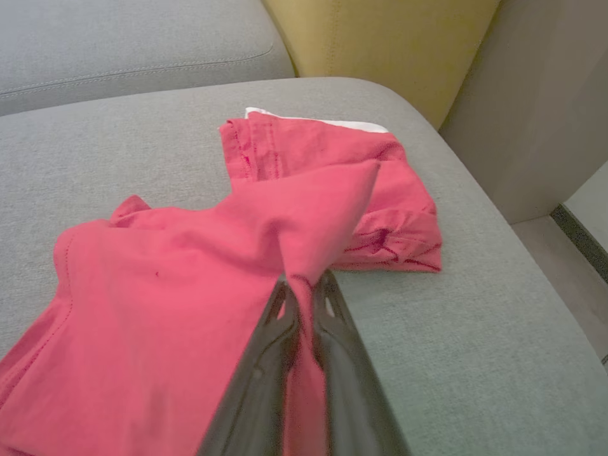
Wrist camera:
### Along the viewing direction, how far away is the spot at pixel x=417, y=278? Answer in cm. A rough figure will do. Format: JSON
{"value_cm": 24}

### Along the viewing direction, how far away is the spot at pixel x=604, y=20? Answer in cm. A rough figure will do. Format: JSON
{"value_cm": 39}

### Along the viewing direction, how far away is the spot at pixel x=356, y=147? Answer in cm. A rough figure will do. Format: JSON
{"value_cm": 27}

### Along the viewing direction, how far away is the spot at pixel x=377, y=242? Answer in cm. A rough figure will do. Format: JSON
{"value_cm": 22}

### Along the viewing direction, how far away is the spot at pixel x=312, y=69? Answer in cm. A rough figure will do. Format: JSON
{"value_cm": 56}

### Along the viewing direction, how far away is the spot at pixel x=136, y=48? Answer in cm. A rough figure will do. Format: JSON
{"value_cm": 48}

